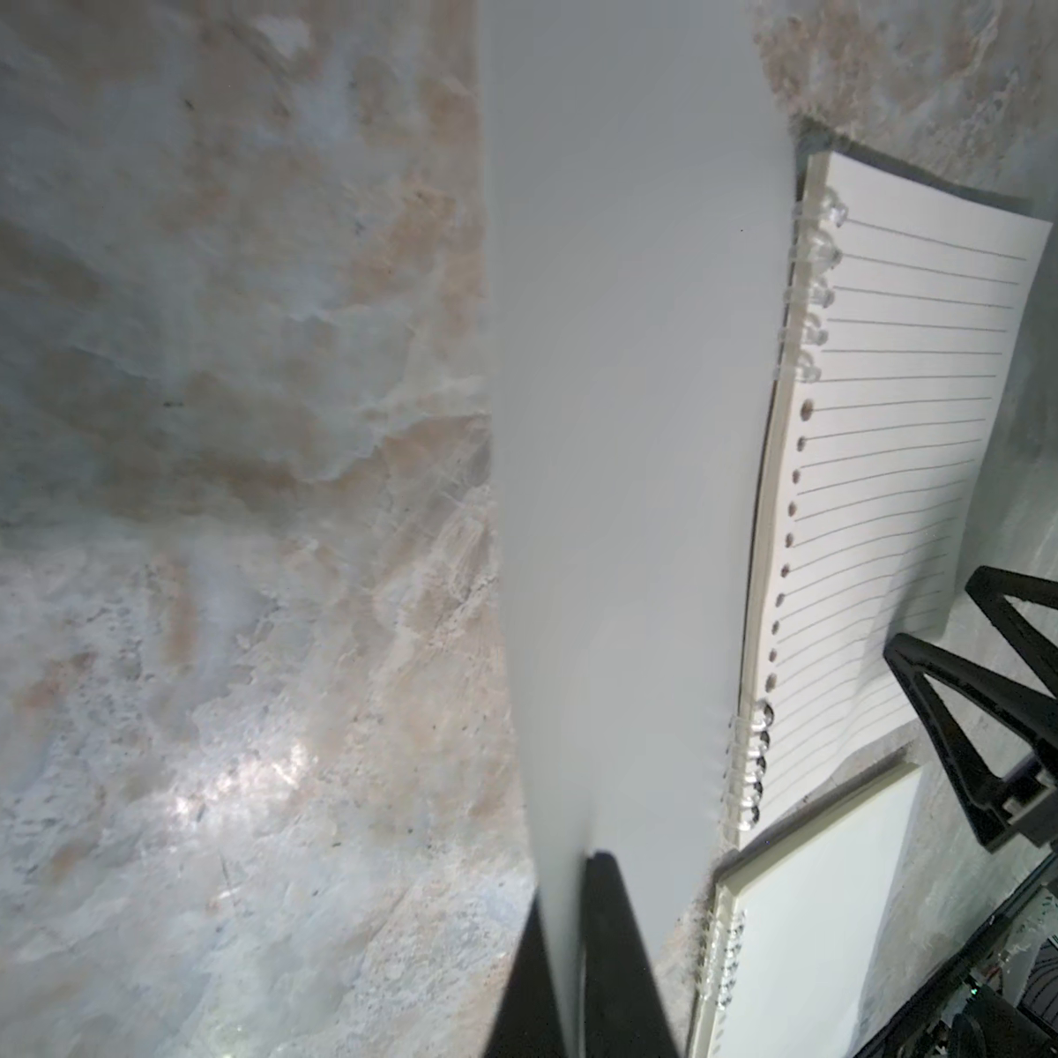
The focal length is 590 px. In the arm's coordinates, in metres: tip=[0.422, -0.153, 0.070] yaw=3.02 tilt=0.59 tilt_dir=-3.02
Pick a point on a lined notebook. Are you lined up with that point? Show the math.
Lined notebook: pixel (916, 266)
Where the gripper would land: (439, 681)
Offset right in the picture ≈ 0.169 m
Offset up in the picture ≈ 0.093 m
Picture right, in the arm's axes = (cos(yaw), sin(yaw)) = (cos(3.02), sin(3.02)) = (-0.993, 0.121)
Picture up, in the arm's axes = (-sin(yaw), cos(yaw)) = (-0.121, -0.993)
Move = offset right × picture right + offset up × picture up = 0.169 × (-0.993, 0.121) + 0.093 × (-0.121, -0.993) = (-0.179, -0.072) m
Target = tip + move = (0.422, -0.153) + (-0.179, -0.072) = (0.243, -0.225) m
Distance to move = √((-0.179)² + (-0.072)²) = 0.193 m
Lined up (within 0.02 m)? 0.193 ≥ 0.02, so no
